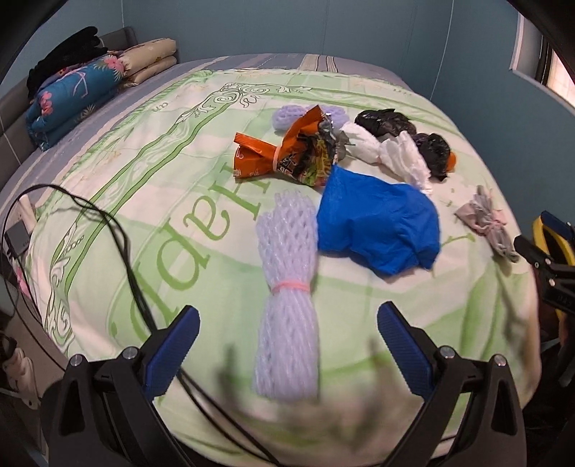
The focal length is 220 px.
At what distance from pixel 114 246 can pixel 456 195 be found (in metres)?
0.435

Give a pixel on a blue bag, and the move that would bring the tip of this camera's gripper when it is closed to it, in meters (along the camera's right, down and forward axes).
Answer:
[377,226], offset (0.069, -0.048, 0.026)

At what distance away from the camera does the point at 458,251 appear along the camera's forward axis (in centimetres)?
18.9

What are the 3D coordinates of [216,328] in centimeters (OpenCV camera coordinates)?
(-5.5, 6.5, 15.6)

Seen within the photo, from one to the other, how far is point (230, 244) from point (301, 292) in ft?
0.300

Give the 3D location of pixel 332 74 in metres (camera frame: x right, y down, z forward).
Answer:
(0.144, -0.539, 0.541)

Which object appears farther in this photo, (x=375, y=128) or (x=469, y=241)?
(x=375, y=128)

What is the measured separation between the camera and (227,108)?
0.389 meters

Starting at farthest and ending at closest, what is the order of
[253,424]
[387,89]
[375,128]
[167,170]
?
[387,89]
[375,128]
[167,170]
[253,424]

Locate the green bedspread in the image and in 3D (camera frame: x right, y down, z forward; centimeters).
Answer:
[173,223], at (-11.9, -2.2, 20.7)

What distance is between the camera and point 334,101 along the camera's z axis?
16.35 inches

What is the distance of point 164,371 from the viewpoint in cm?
6.9

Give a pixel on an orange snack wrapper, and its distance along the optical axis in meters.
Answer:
(277, 155), 0.230 meters

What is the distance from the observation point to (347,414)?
0.116 metres

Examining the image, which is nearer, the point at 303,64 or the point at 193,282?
the point at 193,282

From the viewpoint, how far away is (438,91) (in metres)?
1.006

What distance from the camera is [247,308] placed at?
167 mm

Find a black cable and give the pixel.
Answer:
[119,244]

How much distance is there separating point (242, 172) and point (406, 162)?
20.1 centimetres

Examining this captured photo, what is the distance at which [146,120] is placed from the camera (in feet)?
1.295

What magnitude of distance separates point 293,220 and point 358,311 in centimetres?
8.5
